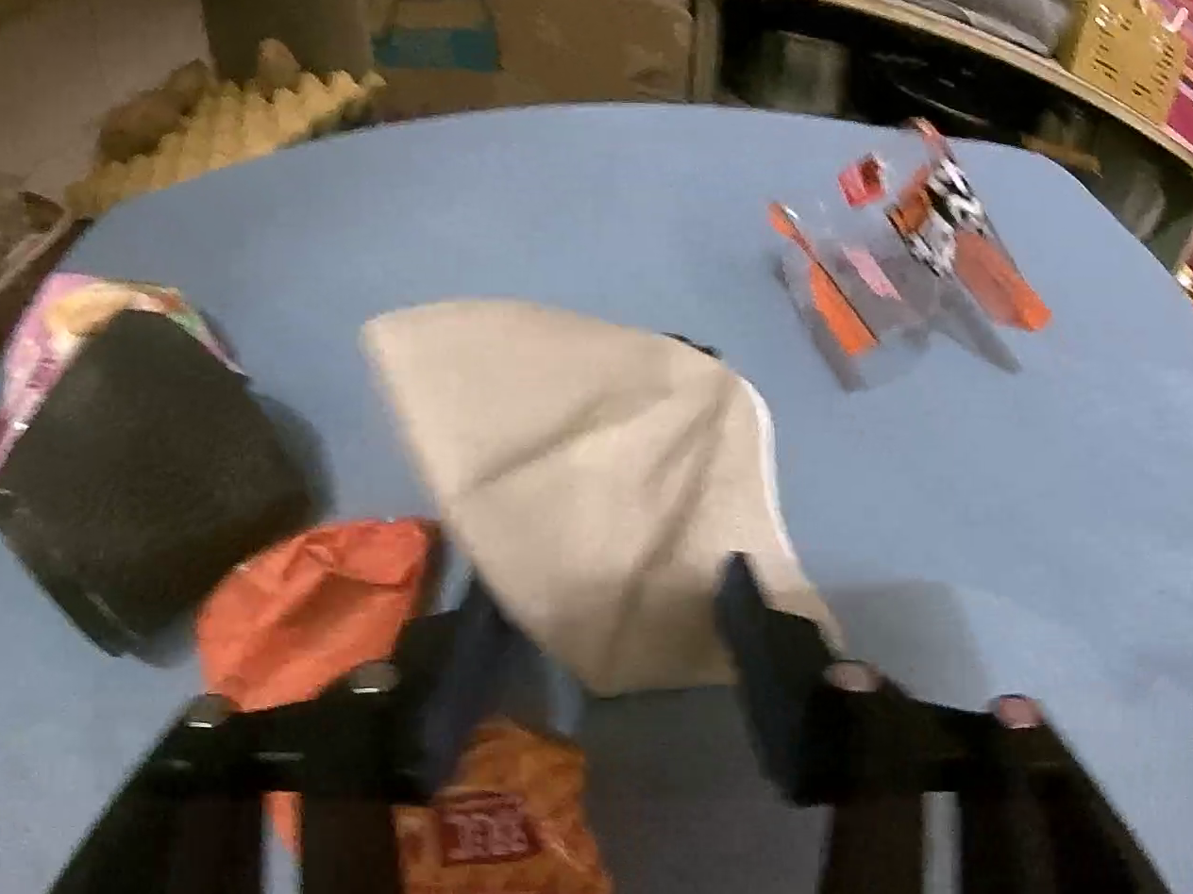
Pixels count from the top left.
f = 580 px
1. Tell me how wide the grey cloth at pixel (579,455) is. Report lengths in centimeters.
6.7
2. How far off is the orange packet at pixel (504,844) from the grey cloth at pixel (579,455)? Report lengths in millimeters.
75
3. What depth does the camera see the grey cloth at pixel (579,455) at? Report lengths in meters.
0.104
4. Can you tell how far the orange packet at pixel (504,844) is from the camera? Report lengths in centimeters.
8.4
